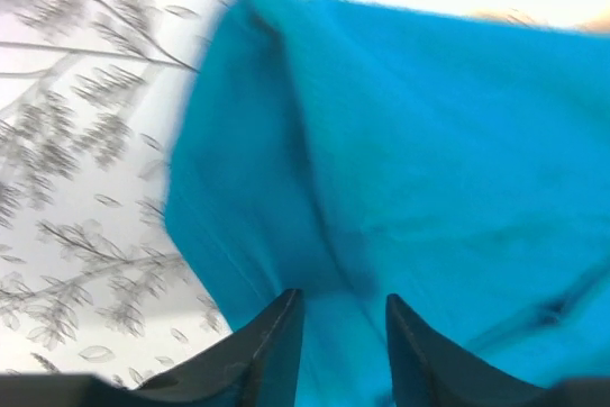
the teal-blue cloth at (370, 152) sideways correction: 0.9 cm right
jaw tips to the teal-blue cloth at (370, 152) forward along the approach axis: 2.6 cm
